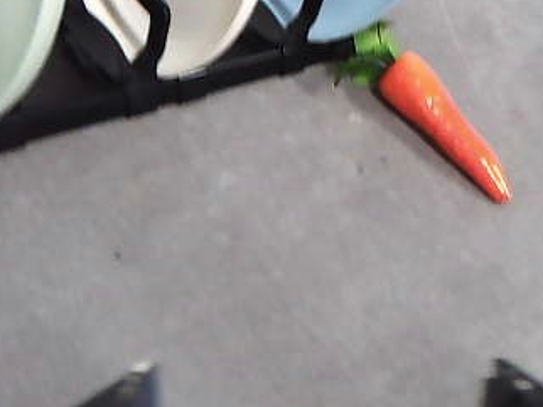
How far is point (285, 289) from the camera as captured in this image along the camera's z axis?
18.11 inches

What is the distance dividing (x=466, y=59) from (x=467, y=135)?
0.15 metres

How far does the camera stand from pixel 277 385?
414 mm

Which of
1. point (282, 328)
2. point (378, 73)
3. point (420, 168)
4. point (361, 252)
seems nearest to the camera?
point (282, 328)

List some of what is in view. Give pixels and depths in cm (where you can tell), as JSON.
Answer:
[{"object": "carrot", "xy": [442, 122], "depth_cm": 58.1}, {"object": "plate rack", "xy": [27, 105]}]

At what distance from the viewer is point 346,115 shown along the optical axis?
59.7cm

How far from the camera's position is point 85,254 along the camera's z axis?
0.45 meters

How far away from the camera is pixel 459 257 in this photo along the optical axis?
0.52 metres

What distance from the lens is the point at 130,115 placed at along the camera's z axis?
0.53 metres

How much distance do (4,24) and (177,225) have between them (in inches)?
5.83

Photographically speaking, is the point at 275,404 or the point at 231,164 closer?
the point at 275,404

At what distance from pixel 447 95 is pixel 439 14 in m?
0.18

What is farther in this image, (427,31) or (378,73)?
(427,31)

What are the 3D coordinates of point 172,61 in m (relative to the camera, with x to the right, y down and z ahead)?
(-0.065, -0.094, 0.521)

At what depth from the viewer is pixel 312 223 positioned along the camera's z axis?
50.5cm

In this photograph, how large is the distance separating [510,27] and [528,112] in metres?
0.13

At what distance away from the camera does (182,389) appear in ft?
1.32

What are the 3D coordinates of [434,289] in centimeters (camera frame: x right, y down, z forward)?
(10.6, 5.6, 49.1)
